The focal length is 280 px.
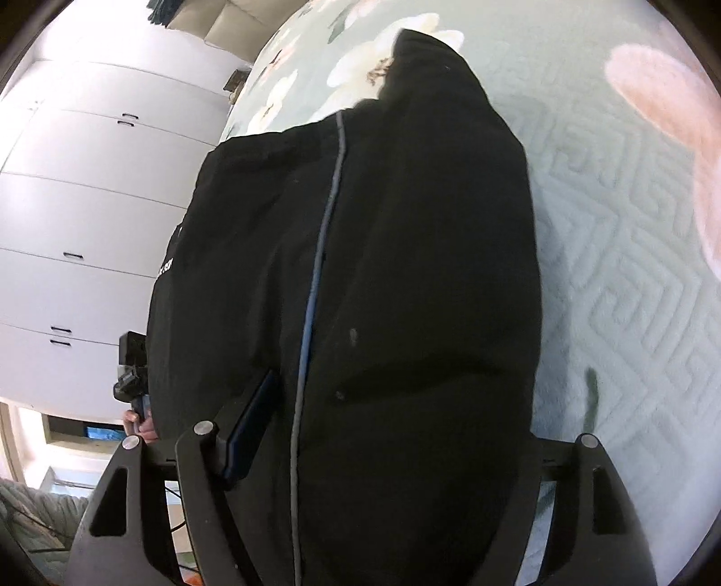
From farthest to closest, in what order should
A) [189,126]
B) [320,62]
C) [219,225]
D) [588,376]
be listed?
[189,126] > [320,62] > [219,225] > [588,376]

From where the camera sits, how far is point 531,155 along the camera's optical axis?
0.088 m

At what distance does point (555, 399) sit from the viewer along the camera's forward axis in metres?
0.076

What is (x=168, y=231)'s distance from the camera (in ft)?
3.842

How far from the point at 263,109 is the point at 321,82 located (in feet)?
0.718

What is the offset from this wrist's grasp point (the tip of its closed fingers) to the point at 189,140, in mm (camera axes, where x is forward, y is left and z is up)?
(1112, 1039, 1007)

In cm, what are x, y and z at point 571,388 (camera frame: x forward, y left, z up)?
(7.2, -7.3, -3.1)

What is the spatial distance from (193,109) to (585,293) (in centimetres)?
205.7

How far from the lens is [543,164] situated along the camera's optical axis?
8.4cm

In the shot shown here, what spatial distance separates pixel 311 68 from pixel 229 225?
12.54 inches

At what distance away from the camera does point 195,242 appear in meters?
0.150

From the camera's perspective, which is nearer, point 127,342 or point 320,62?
point 320,62

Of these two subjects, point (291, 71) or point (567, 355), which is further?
point (291, 71)

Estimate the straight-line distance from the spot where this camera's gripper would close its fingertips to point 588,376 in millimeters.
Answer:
99

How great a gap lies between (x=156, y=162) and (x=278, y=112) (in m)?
1.375

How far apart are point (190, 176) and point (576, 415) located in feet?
5.775

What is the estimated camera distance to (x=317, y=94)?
0.245 metres

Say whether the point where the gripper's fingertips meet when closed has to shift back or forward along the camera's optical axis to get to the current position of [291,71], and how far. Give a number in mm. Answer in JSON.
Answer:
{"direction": "forward", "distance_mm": 225}

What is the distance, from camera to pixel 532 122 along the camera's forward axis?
3.38 inches

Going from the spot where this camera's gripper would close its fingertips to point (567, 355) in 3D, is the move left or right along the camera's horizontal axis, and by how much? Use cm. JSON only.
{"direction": "right", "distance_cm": 7.2}

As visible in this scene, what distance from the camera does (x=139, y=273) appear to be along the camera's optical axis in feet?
3.419

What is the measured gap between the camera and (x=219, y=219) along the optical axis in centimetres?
15.2

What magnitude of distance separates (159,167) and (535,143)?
171.9 centimetres

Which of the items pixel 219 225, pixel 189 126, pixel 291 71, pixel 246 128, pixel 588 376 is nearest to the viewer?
pixel 588 376

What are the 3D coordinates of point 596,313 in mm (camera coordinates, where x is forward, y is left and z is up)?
(68, -80, -5)

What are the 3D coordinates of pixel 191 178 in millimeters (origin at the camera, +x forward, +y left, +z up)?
(1266, 973, 696)
